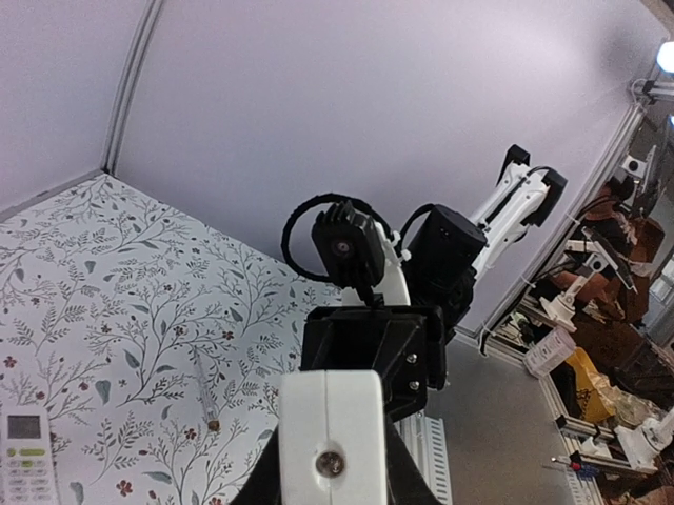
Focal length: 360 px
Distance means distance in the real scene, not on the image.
As the crow flies, the spot at pixel (374, 326) to the spot at pixel (262, 339) is 344 mm.
Between the spot at pixel (374, 326) and the spot at pixel (222, 394), the one lying at greater depth is the spot at pixel (222, 394).
The spot at pixel (415, 274) sits 300 mm from the camera.
The range from the camera to the spot at pixel (534, 98) is 605 mm.
The image puts the spot at pixel (339, 214) at a depth of 214 mm.
The Euclidean distance from the spot at pixel (339, 214) to the spot at pixel (487, 138) measures 569 mm.
The estimated distance from the spot at pixel (534, 98) to the spot at pixel (222, 394) is 756 mm.
Looking at the spot at pixel (487, 138) and the spot at pixel (262, 339), the camera sits closer to the spot at pixel (262, 339).
